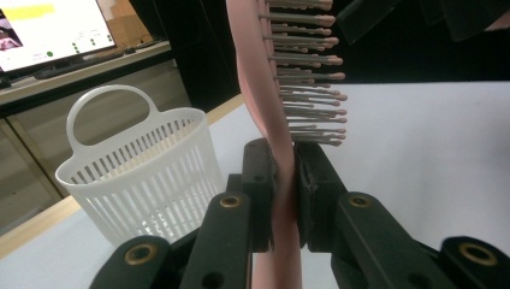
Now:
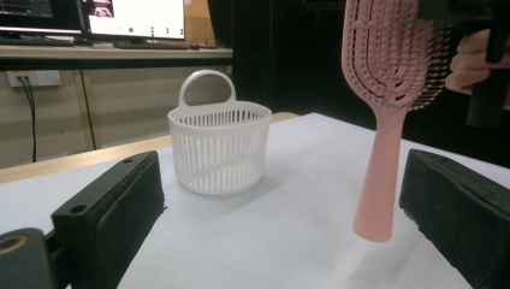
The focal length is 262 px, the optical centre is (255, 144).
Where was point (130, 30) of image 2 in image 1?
[49, 55]
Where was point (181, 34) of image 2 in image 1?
[109, 41]
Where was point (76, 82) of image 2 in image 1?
[6, 133]
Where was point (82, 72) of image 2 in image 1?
[8, 120]
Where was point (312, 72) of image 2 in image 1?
hidden
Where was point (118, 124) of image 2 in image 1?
hidden
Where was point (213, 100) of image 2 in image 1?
[170, 100]
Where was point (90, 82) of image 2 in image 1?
[23, 127]
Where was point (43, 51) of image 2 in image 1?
out of view
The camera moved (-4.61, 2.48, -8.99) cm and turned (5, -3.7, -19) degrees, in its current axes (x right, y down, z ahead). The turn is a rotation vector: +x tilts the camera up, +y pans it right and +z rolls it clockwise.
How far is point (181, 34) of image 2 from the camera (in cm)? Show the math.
Same point in image 1: (109, 41)
Lens distortion: small
With the camera's turn undone = (109, 41) rotated by (-5, 3.7, 19) degrees = (170, 33)
Disparity in x = 170 − 181 = -11 px
Pixels from centre = 170 − 255 = -85 px
Depth = (focal length × move right − pixels from centre × move ahead) / disparity = (262 × (-4.61) − (-85) × (-8.99)) / (-11) = (-1207.82 − 764.15) / (-11) = -1971.97 / (-11) = 179.3 cm
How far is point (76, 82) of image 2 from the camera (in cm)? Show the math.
Same point in image 1: (6, 133)
Lens distortion: small
With the camera's turn undone = (6, 133) rotated by (-5, 3.7, 19) degrees = (51, 83)
Disparity in x = 51 − 76 = -25 px
Pixels from centre = 51 − 255 = -204 px
Depth = (focal length × move right − pixels from centre × move ahead) / disparity = (262 × (-4.61) − (-204) × (-8.99)) / (-25) = (-1207.82 − 1833.96) / (-25) = -3041.78 / (-25) = 121.7 cm
